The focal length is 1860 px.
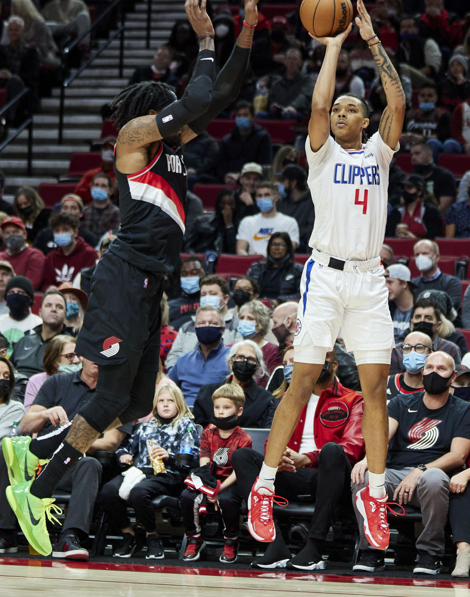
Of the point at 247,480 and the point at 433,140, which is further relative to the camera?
the point at 433,140

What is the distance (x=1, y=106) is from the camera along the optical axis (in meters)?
28.6

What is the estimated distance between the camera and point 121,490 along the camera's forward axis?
41.7 ft

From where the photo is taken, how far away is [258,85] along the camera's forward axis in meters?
26.3

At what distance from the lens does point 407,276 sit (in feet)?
54.1

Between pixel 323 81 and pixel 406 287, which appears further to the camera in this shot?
pixel 406 287

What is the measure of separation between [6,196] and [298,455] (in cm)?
1464

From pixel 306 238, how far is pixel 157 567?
36.4 feet

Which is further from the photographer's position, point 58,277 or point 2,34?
point 2,34

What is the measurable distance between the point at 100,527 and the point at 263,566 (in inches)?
72.2

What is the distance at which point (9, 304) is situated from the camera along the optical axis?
57.1ft

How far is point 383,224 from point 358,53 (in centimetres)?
1766

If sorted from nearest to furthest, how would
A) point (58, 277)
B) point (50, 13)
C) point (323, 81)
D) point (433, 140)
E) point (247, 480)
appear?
1. point (323, 81)
2. point (247, 480)
3. point (58, 277)
4. point (433, 140)
5. point (50, 13)

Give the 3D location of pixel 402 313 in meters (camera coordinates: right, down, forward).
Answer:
(1.50, 0.13, 16.61)

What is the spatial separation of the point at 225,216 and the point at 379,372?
12.3 meters

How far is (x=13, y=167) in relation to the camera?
2799 centimetres

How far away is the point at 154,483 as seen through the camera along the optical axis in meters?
12.9

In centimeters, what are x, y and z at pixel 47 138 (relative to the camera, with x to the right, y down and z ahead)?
(-292, -249, 2885)

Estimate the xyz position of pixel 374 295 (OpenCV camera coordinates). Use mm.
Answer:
(670, -14, 8945)

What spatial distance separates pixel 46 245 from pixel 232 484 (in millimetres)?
8689

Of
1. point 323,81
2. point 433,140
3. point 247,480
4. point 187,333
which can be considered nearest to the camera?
point 323,81

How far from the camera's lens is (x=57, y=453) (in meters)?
8.80

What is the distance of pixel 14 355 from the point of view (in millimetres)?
16516
